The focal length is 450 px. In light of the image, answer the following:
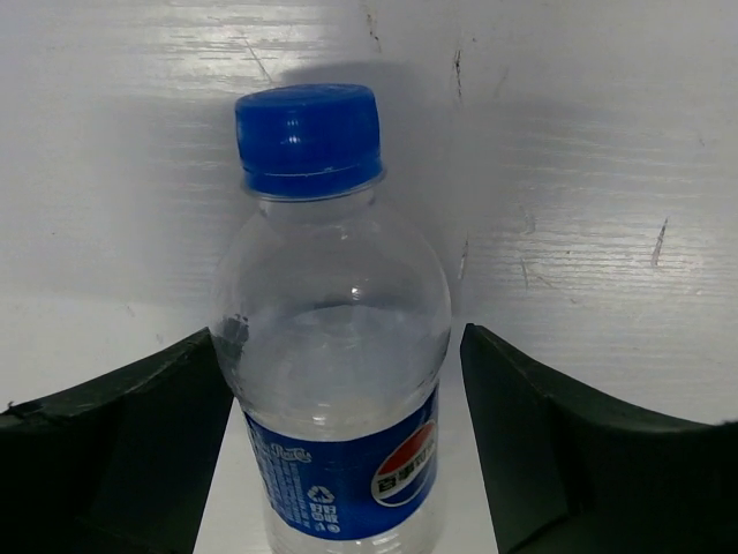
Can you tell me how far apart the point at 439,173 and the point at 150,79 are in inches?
3.33

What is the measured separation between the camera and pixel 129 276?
0.152m

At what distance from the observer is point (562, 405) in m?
0.080

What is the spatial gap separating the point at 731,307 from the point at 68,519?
201mm

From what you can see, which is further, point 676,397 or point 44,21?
point 676,397

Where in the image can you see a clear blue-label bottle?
(334, 382)

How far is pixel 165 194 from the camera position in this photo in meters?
0.138

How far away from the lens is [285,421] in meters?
0.110

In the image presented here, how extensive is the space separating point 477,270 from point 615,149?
0.178ft

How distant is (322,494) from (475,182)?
0.098 m

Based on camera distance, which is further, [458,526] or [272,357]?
[458,526]

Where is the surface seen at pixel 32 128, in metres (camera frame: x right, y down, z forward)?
(-0.096, -0.043, 0.127)

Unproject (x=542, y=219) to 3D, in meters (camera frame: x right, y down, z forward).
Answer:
(0.055, -0.019, 0.143)

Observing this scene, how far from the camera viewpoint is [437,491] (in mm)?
213

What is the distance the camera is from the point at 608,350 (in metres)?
0.171

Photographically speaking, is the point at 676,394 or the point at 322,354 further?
the point at 676,394

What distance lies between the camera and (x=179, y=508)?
10.3 centimetres

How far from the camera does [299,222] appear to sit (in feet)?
0.406
